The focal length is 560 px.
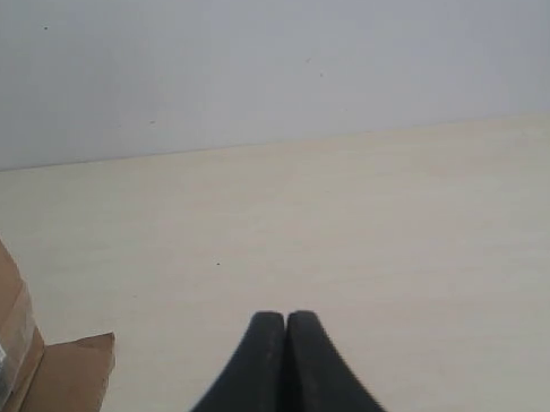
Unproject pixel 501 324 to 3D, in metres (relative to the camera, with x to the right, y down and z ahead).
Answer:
(0.163, 0.085, 0.403)

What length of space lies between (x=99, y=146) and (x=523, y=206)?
0.497m

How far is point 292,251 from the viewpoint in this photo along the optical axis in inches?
19.87

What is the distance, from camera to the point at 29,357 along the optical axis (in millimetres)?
386

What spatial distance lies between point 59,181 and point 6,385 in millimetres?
374

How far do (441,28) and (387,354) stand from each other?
42.2 cm

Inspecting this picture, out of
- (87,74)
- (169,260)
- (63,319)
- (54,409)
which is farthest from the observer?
(87,74)

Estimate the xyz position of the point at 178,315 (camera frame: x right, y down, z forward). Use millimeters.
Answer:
(-76, 86, 442)

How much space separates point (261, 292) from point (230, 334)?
5.2cm

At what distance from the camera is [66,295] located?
478 millimetres

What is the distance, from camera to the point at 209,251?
0.517 m

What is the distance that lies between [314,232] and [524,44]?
1.206 ft

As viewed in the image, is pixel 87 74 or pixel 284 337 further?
pixel 87 74

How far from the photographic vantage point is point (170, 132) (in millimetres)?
702

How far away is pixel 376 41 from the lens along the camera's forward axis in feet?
2.140

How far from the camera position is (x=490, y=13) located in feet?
2.107

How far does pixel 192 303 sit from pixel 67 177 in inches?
12.53

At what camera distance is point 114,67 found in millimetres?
651

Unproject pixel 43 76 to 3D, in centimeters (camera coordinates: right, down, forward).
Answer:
(-26.8, -15.0, 65.2)

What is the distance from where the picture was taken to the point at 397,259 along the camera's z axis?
0.479 metres

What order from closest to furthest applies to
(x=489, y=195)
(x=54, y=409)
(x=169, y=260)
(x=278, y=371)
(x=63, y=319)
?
1. (x=278, y=371)
2. (x=54, y=409)
3. (x=63, y=319)
4. (x=169, y=260)
5. (x=489, y=195)

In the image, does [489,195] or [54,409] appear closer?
[54,409]
